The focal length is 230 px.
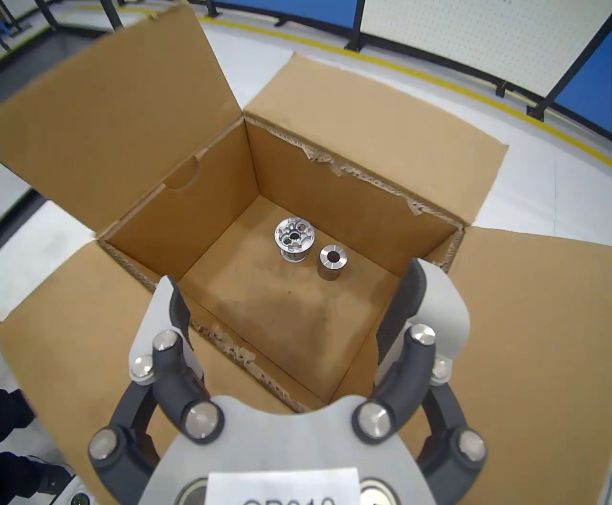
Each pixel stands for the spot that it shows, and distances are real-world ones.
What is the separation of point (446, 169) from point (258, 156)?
0.820ft

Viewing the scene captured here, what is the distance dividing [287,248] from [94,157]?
9.12 inches

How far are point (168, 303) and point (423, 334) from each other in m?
0.097

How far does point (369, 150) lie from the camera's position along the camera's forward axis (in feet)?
0.850

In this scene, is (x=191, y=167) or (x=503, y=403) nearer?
(x=503, y=403)

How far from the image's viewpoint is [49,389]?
0.166 metres

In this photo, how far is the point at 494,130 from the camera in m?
1.435

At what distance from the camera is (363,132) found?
0.871ft

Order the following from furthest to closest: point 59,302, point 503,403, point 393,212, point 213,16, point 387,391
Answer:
1. point 213,16
2. point 393,212
3. point 59,302
4. point 503,403
5. point 387,391

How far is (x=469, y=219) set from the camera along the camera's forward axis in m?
0.230

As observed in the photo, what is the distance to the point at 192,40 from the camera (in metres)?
0.224

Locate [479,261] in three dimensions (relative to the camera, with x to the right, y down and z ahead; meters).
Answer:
(0.164, 0.005, 0.198)

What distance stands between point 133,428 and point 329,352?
28.5cm

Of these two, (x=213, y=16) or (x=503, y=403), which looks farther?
(x=213, y=16)

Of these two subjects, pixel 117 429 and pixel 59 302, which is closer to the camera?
pixel 117 429

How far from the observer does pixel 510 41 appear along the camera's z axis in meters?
1.274

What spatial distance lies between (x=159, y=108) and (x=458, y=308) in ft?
1.014

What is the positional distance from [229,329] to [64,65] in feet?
1.092

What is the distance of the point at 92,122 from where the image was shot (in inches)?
8.12

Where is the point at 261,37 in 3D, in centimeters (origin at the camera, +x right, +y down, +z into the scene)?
(-29.0, -192.9, 191.2)

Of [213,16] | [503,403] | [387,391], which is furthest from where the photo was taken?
[213,16]

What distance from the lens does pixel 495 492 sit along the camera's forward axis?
114 millimetres

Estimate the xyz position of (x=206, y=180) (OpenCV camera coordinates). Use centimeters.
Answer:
(-12.0, -10.0, 30.9)
